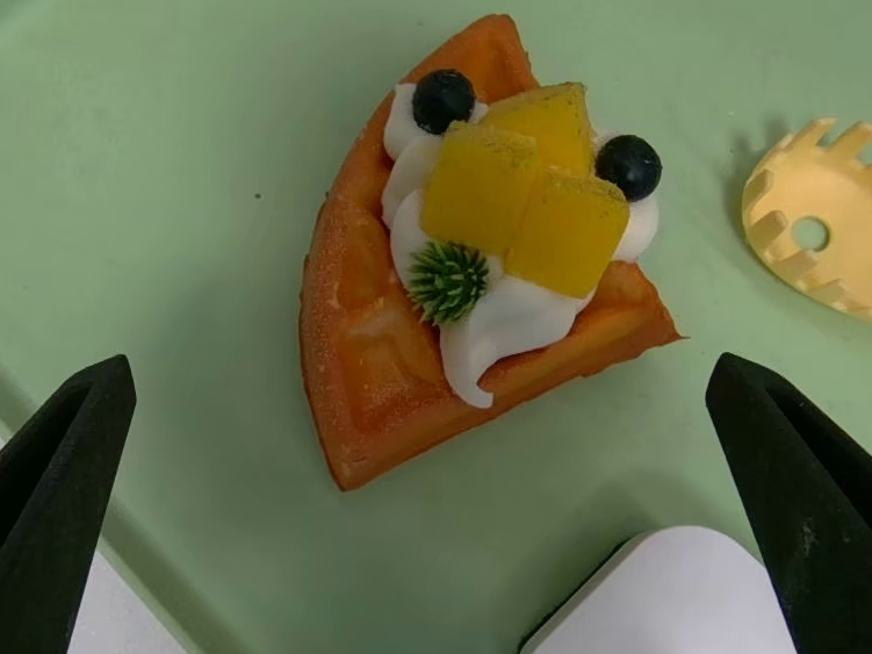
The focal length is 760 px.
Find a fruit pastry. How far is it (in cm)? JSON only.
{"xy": [478, 294], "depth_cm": 14.4}
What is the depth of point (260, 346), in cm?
19.1
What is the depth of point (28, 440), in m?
0.096
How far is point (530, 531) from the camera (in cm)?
18.5
